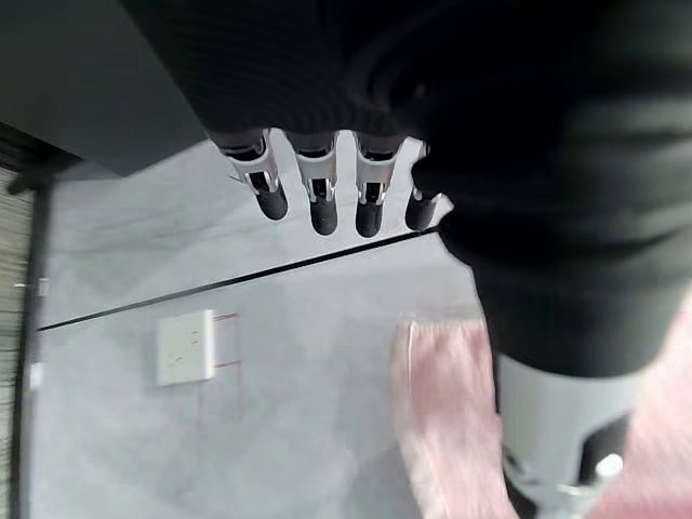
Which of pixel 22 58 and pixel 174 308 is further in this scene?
pixel 174 308

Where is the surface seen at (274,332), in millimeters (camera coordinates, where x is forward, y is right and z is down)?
(383, -90, 59)

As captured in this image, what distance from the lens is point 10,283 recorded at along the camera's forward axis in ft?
1.809

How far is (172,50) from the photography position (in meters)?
0.065

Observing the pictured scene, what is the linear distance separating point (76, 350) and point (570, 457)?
616mm

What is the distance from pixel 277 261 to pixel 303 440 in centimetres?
19.9

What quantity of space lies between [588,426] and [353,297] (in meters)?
0.287

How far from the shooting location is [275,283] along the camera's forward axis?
1.297 feet

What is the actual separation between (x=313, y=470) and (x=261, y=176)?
30.6cm

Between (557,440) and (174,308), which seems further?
(174,308)

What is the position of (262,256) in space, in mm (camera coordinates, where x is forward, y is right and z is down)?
(410, -111, -29)

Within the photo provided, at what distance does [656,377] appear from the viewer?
0.207 m

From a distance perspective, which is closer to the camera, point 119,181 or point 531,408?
point 531,408

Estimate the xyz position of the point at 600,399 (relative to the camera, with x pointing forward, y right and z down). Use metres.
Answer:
(0.069, 0.050, 0.024)

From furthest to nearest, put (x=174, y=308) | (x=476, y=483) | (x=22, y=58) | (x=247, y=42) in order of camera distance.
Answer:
(x=174, y=308) > (x=22, y=58) > (x=476, y=483) > (x=247, y=42)

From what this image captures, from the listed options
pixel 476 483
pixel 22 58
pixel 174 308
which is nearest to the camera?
pixel 476 483

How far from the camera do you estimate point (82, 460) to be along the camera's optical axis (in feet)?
1.473

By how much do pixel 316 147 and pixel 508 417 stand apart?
108 mm

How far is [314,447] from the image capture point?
1.120 ft

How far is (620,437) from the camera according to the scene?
0.076 metres

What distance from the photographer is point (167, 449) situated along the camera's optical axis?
16.01 inches

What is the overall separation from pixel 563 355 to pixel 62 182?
77.2cm

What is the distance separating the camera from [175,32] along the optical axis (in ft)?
0.200
